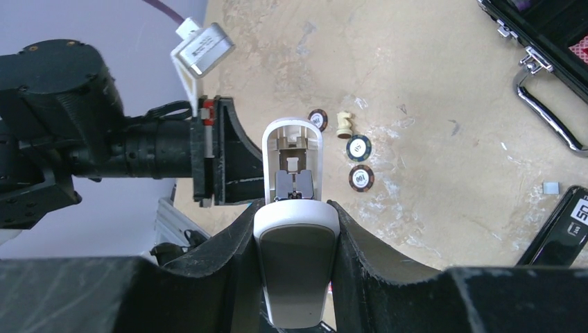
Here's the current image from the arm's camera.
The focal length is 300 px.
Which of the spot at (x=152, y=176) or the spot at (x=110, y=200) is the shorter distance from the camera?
the spot at (x=152, y=176)
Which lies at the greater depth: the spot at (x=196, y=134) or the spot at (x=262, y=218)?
the spot at (x=196, y=134)
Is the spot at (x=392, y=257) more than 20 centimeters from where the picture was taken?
no
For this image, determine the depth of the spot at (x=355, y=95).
45.1 centimeters
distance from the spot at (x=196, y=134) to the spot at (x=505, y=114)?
32.3 centimeters
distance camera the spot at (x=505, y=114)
32.6 centimeters
